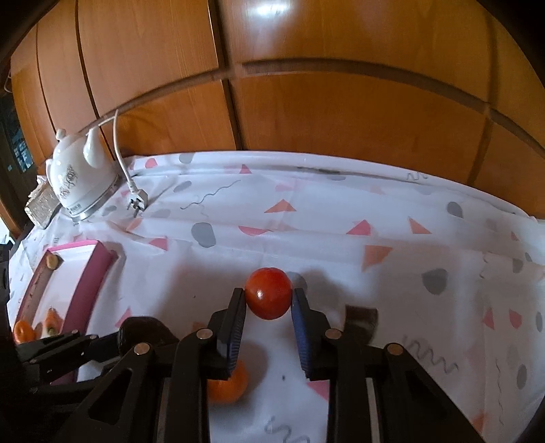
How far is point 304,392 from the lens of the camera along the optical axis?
4.58 inches

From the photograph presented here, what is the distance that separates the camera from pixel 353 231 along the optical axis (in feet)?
0.674

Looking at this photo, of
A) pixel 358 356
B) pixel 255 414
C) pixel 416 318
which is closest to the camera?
pixel 358 356

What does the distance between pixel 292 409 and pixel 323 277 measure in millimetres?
112

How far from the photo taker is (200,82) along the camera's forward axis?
9.77 inches

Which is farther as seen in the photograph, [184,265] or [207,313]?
[184,265]

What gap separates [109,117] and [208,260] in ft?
1.478

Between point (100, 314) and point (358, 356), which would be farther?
point (100, 314)

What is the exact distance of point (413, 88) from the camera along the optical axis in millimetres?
165

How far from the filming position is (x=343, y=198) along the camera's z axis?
0.760ft

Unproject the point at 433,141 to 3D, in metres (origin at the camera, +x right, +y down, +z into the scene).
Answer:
(0.231, -0.135, 0.201)

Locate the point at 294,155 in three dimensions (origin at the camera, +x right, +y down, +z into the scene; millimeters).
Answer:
(37, -112, 271)

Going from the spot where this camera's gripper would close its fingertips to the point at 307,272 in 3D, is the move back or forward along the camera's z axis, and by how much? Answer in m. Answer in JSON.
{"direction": "forward", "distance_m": 0.051}

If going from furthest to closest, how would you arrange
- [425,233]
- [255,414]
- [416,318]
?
[425,233]
[416,318]
[255,414]

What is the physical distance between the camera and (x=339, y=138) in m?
0.258

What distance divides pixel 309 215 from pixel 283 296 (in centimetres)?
13.3

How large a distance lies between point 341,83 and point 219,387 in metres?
0.327

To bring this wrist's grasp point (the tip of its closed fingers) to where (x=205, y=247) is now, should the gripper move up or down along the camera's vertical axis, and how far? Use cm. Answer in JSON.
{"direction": "up", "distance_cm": 2.7}

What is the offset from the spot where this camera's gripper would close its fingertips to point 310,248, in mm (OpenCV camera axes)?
(36, -28, 52)

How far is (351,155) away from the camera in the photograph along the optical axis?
26.7cm

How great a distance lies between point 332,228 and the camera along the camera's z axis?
21.1 cm

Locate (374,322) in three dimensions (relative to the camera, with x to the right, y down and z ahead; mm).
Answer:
(71, 56, 118)

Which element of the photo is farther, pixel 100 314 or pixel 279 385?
pixel 100 314

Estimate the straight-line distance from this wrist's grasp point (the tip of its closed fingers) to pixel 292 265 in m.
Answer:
0.062

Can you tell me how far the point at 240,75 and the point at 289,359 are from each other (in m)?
0.337

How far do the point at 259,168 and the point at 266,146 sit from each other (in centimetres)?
4.7

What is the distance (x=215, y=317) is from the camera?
3.67 inches
